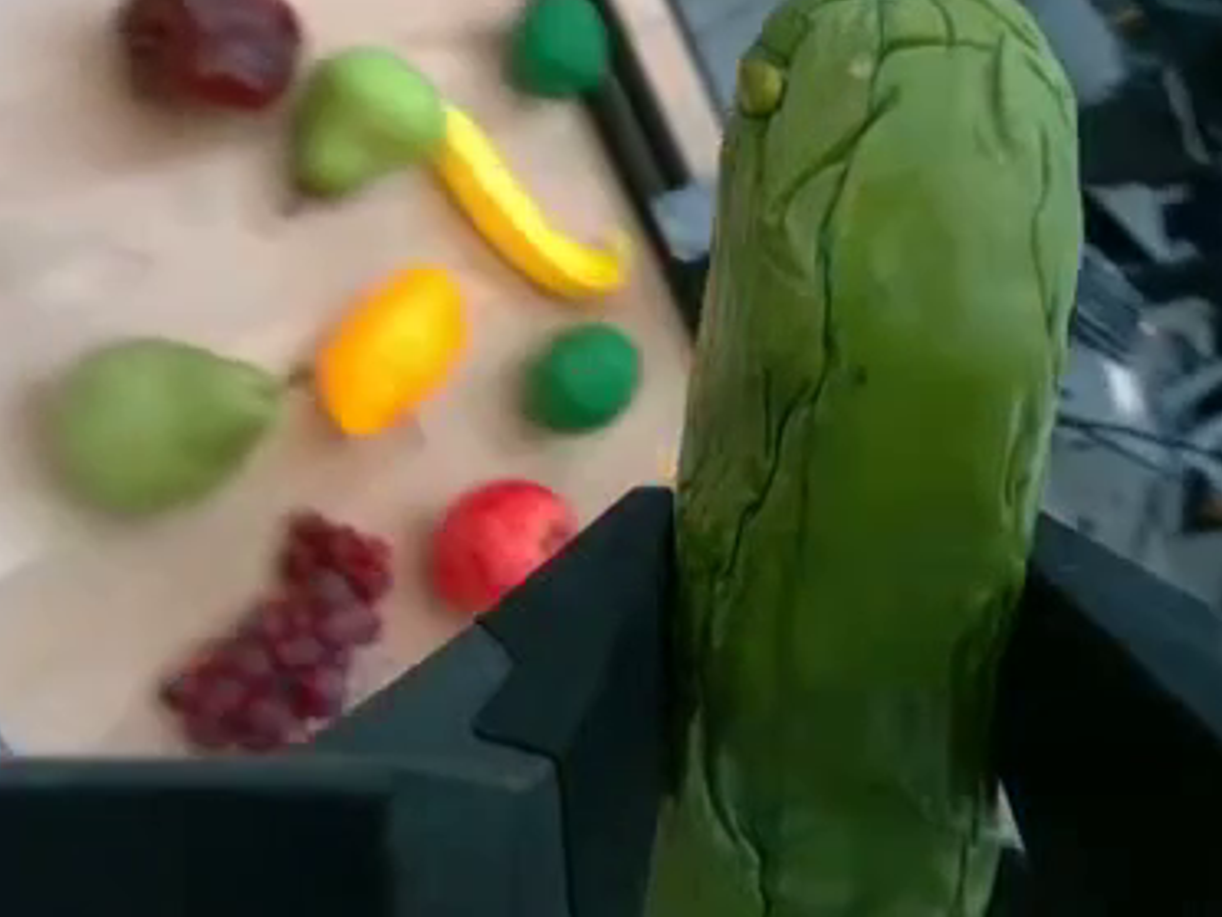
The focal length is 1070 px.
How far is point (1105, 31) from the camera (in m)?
1.65
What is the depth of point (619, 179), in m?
0.83
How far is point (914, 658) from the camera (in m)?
0.08
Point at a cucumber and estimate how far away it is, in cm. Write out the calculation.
Pixel: (882, 350)
Endpoints: (687, 427), (1039, 476)
Size in pixels = √((1039 - 687)² + (476 - 427)²) = 355 px
Physical size ≈ 2.7 cm
Depth = focal length × physical size / size in pixels = 1070 × 2.7 / 355 = 8.1 cm
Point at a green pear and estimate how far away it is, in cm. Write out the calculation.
Pixel: (165, 412)
Endpoints: (53, 398), (244, 458)
Size in pixels = √((244 - 53)² + (458 - 398)²) = 200 px
Physical size ≈ 7.7 cm
Depth = focal length × physical size / size in pixels = 1070 × 7.7 / 200 = 41.2 cm
